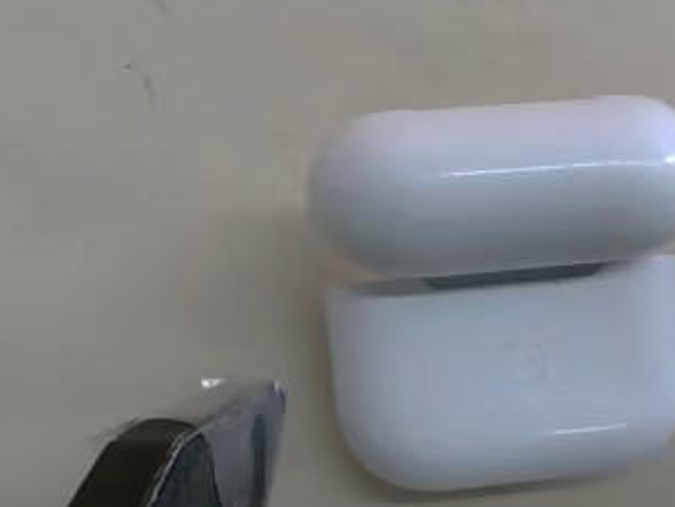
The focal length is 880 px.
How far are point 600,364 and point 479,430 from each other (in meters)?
0.019

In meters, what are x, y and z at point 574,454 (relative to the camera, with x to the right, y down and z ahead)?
(0.032, 0.028, 0.116)

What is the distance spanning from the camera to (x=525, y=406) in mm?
116

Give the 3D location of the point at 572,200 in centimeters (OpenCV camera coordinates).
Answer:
(2.9, -0.7, 10.6)

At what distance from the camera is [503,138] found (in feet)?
0.353

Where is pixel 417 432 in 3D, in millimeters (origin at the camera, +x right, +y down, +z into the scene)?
(11, 25, 117)

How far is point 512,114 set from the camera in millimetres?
111

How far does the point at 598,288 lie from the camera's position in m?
0.116

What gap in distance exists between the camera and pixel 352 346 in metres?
0.122

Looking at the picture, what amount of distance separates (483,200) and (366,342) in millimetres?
27

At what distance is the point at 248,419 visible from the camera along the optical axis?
9.0cm

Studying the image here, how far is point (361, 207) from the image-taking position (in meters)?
0.110

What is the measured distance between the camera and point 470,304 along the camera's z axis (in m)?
0.118

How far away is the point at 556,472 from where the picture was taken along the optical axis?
0.118 m
